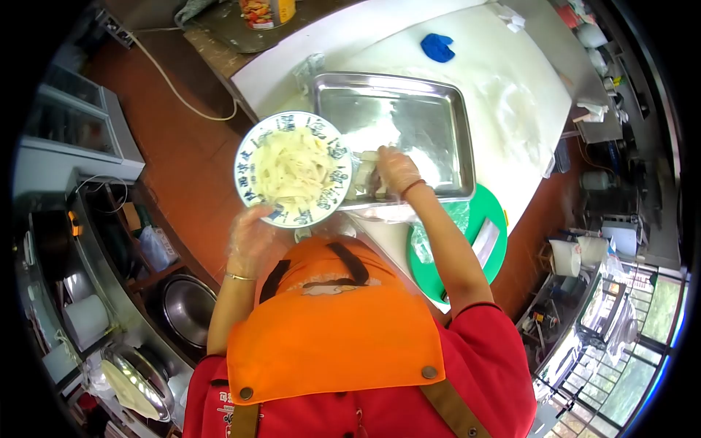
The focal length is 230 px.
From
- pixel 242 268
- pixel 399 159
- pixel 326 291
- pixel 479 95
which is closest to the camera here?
pixel 326 291

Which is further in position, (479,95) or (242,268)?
(479,95)

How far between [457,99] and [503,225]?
0.456 meters

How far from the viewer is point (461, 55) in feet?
2.195

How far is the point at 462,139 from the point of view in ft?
1.843

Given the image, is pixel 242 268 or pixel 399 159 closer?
pixel 242 268

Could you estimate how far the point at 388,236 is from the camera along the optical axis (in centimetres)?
66.5

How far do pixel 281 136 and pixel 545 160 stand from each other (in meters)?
1.143

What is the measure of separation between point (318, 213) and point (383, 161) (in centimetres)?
19.6

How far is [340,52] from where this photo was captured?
0.531m

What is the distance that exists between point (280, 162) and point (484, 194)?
0.628 m

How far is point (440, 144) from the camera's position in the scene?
57.9 cm

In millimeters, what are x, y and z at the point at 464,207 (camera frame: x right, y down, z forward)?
(310, -40, 570)

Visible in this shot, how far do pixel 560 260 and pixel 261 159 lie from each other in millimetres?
2548

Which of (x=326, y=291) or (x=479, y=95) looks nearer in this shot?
(x=326, y=291)

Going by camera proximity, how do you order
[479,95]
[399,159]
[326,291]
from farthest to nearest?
[479,95] > [399,159] > [326,291]

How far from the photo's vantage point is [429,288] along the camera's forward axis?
0.635 metres

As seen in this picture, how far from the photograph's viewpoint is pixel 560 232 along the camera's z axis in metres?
1.620

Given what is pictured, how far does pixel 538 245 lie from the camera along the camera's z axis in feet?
5.295

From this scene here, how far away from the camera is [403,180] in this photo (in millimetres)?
443

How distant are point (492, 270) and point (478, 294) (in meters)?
0.452

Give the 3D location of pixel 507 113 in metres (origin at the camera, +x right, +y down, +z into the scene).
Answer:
(0.660, -0.461, 0.707)

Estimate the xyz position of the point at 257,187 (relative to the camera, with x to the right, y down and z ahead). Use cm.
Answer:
(-16.5, -5.8, 36.2)
